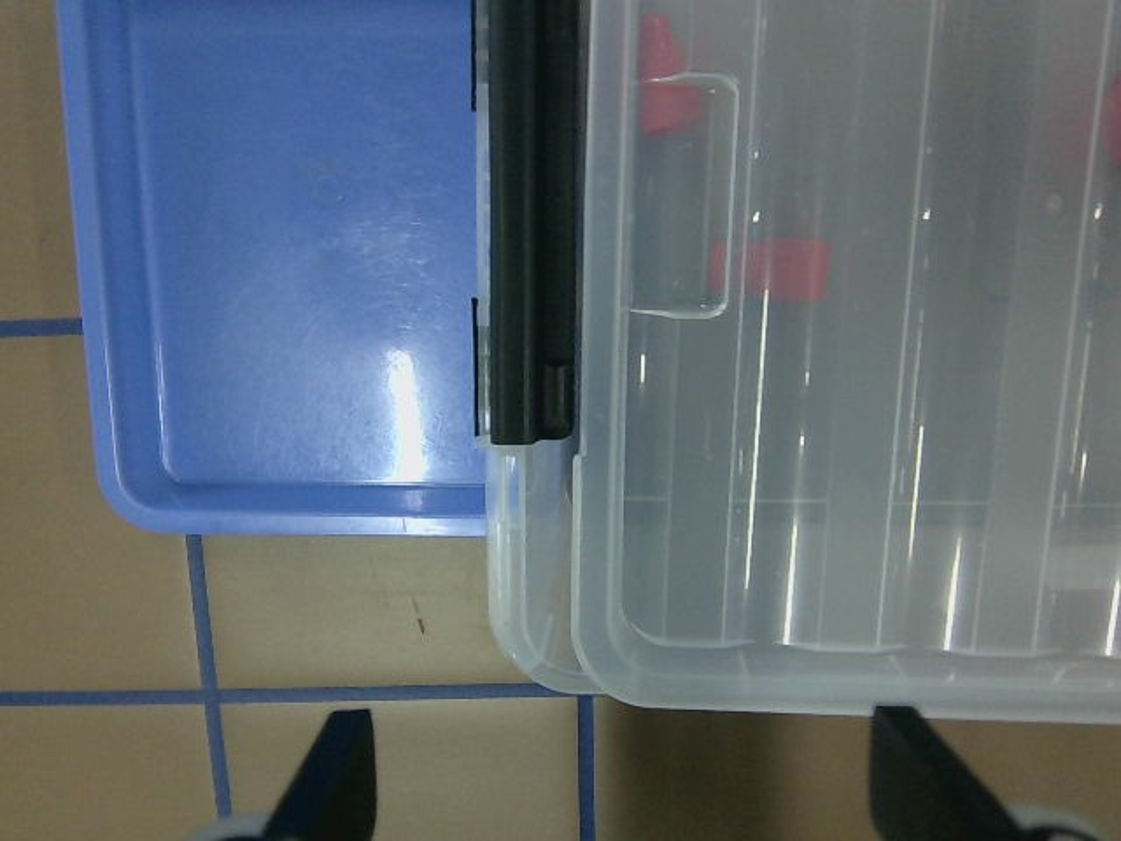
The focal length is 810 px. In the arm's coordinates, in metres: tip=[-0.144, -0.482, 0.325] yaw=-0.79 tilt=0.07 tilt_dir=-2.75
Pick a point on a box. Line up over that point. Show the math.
Box: at (528, 561)
Spot straight below the gripper: (606, 498)
Error right in the picture ~ -0.032 m
Error up in the picture ~ -0.025 m
Picture right, in the arm's axes = (cos(yaw), sin(yaw)) = (cos(-0.79), sin(-0.79)) = (0.704, -0.710)
Picture up, in the arm's axes = (-sin(yaw), cos(yaw)) = (0.710, 0.704)
Move = error right * picture right + error up * picture up = -0.032 * (0.704, -0.710) + (-0.025) * (0.710, 0.704) = (-0.040, 0.005) m
New position = tip + move = (-0.144, -0.482) + (-0.040, 0.005) = (-0.184, -0.477) m
Distance to move = sqrt((-0.040)**2 + 0.005**2) = 0.040 m
Lined up to begin with (within 0.02 m)? 0.040 >= 0.02, so no
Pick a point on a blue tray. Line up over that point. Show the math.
Blue tray: at (263, 265)
Spot straight below the gripper: (606, 498)
Error right in the picture ~ -0.195 m
Error up in the picture ~ 0.096 m
Picture right, in the arm's axes = (cos(yaw), sin(yaw)) = (cos(-0.79), sin(-0.79)) = (0.704, -0.710)
Picture up, in the arm's axes = (-sin(yaw), cos(yaw)) = (0.710, 0.704)
Move = error right * picture right + error up * picture up = -0.195 * (0.704, -0.710) + 0.096 * (0.710, 0.704) = (-0.069, 0.206) m
New position = tip + move = (-0.144, -0.482) + (-0.069, 0.206) = (-0.213, -0.276) m
Distance to move = sqrt((-0.069)**2 + 0.206**2) = 0.217 m
Lined up to begin with (within 0.02 m)? 0.217 >= 0.02, so no
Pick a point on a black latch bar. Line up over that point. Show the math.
Black latch bar: at (529, 211)
Spot straight below the gripper: (606, 498)
Error right in the picture ~ -0.029 m
Error up in the picture ~ 0.110 m
Picture right, in the arm's axes = (cos(yaw), sin(yaw)) = (cos(-0.79), sin(-0.79)) = (0.704, -0.710)
Picture up, in the arm's axes = (-sin(yaw), cos(yaw)) = (0.710, 0.704)
Move = error right * picture right + error up * picture up = -0.029 * (0.704, -0.710) + 0.110 * (0.710, 0.704) = (0.058, 0.098) m
New position = tip + move = (-0.144, -0.482) + (0.058, 0.098) = (-0.086, -0.384) m
Distance to move = sqrt(0.058**2 + 0.098**2) = 0.114 m
Lined up to begin with (within 0.02 m)? 0.114 >= 0.02, so no
